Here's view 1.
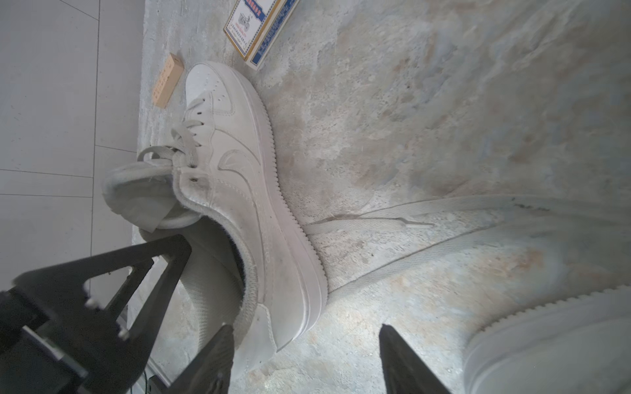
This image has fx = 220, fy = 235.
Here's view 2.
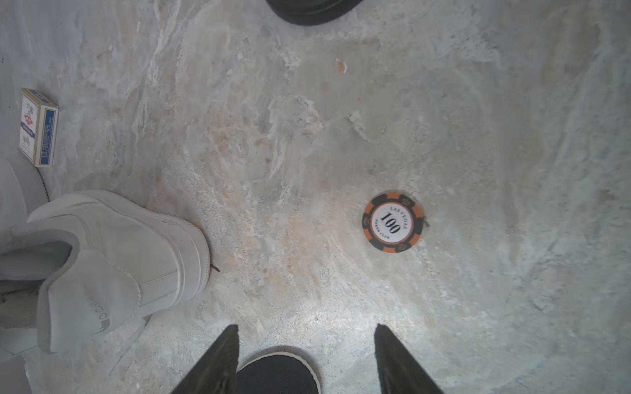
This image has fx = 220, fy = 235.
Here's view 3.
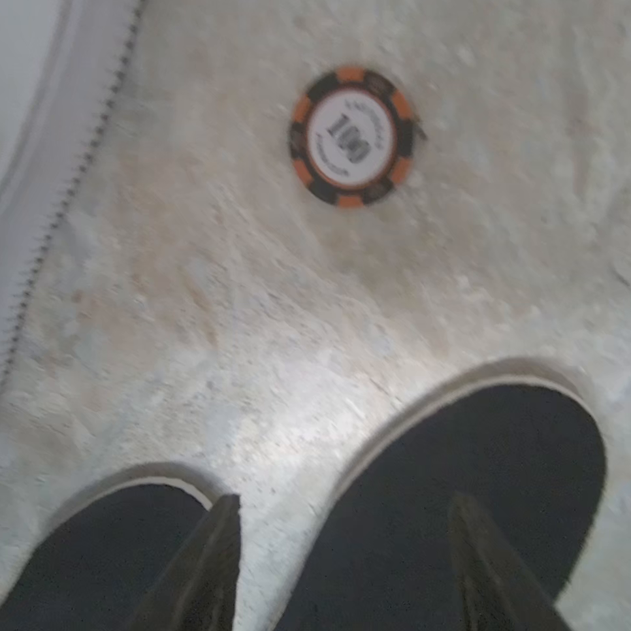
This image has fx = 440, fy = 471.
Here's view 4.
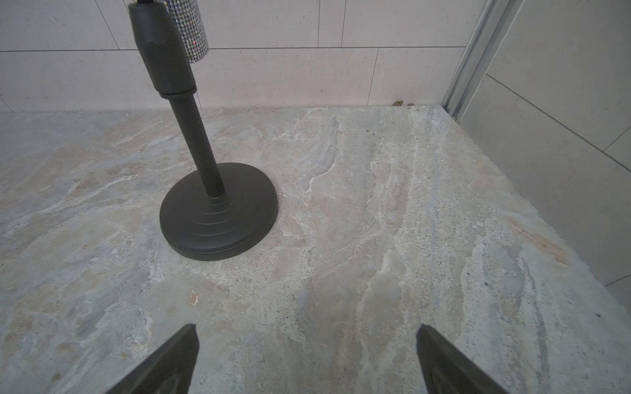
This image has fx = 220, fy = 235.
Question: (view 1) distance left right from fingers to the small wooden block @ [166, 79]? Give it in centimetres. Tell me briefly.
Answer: 21.6 centimetres to the left, approximately.

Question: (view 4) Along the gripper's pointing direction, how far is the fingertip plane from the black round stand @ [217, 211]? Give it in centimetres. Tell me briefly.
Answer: 13.0 centimetres ahead.

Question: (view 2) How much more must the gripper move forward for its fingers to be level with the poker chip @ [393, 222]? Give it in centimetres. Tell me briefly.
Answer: Close to 7.4 centimetres.

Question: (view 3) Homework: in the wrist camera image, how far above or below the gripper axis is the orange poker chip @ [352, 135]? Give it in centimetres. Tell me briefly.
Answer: The orange poker chip @ [352, 135] is 5.9 centimetres up.

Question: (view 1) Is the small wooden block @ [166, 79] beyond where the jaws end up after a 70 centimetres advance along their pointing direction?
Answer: No.

